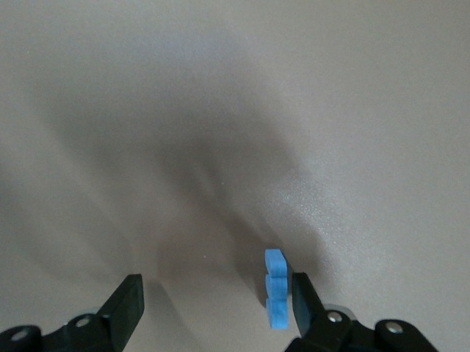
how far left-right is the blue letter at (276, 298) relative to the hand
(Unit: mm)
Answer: 29 to the right
